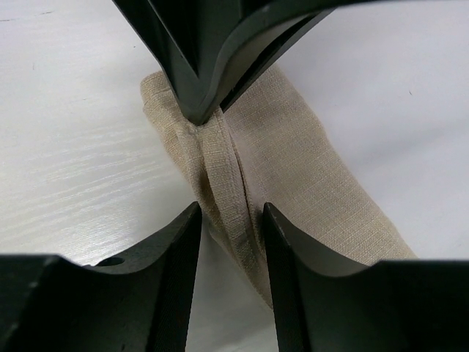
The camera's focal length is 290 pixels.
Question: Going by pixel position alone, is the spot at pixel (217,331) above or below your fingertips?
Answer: The spot at pixel (217,331) appears below the fingertips in the shot.

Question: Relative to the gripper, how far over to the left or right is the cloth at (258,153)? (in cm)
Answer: My estimate is 1.6 centimeters to the right.

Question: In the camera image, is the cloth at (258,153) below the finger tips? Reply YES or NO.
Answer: NO.

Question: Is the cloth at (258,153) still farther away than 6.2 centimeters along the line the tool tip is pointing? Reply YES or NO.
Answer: NO

